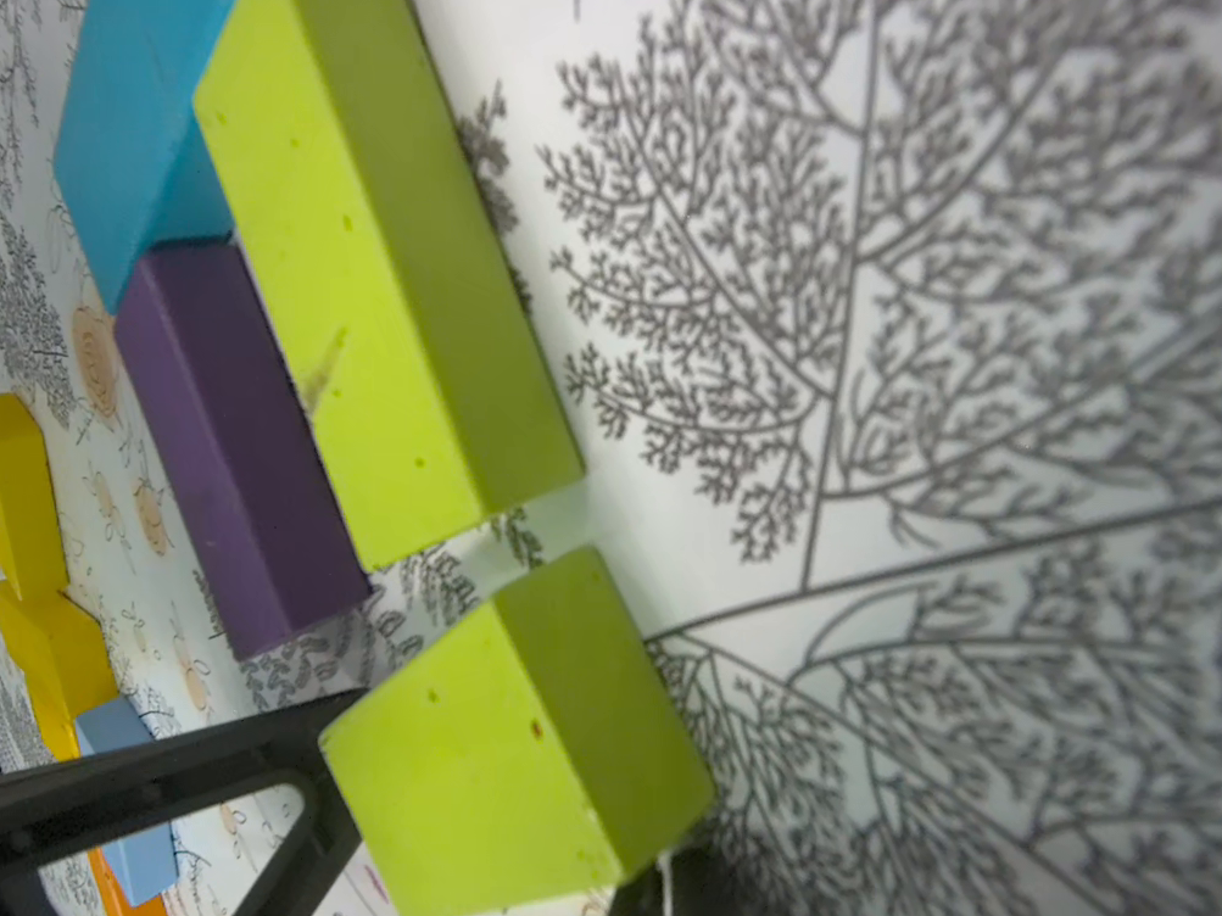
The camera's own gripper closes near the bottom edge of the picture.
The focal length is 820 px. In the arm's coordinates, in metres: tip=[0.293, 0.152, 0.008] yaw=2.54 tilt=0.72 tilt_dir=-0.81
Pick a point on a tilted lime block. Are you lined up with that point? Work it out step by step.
Tilted lime block: at (515, 747)
Spot straight below the gripper: (683, 877)
Error right in the image ≈ -0.010 m
Error up in the image ≈ 0.022 m
Image right, in the arm's axes = (cos(yaw), sin(yaw)) = (cos(2.54), sin(2.54)) = (-0.824, 0.566)
Image up, in the arm's axes = (-sin(yaw), cos(yaw)) = (-0.566, -0.824)
Move = error right × image right + error up × image up = -0.010 × (-0.824, 0.566) + 0.022 × (-0.566, -0.824) = (-0.004, -0.024) m
New position = tip + move = (0.293, 0.152) + (-0.004, -0.024) = (0.289, 0.128) m
Distance to move = √((-0.004)² + (-0.024)²) = 0.024 m
Lined up (within 0.02 m)? 0.024 ≥ 0.02, so no
